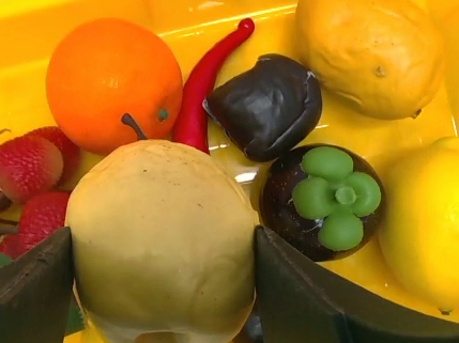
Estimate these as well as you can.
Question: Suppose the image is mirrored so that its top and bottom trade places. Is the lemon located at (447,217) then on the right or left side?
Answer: Right

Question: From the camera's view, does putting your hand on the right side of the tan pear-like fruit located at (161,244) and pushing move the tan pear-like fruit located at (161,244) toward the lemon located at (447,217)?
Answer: No

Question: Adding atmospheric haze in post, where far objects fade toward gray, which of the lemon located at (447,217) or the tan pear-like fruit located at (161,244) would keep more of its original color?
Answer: The tan pear-like fruit

